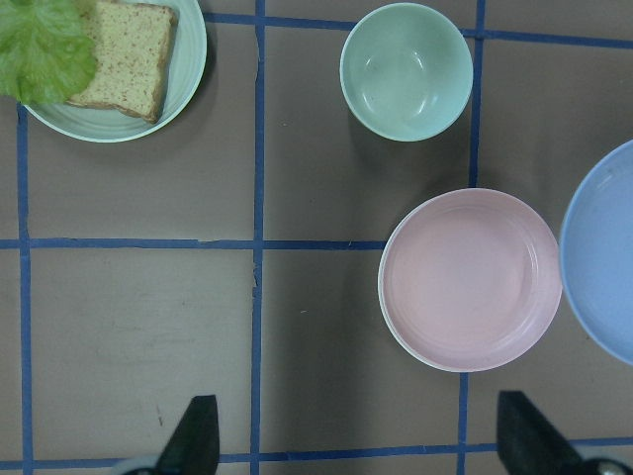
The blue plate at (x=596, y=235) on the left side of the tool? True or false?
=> False
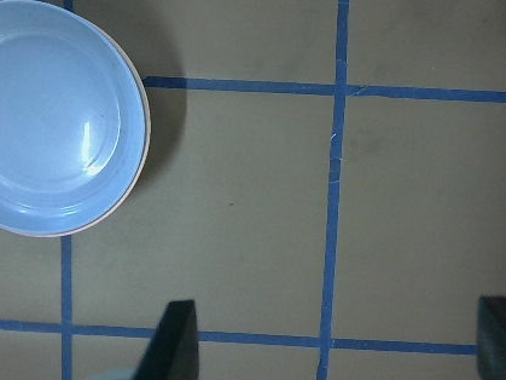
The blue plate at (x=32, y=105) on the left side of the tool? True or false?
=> True
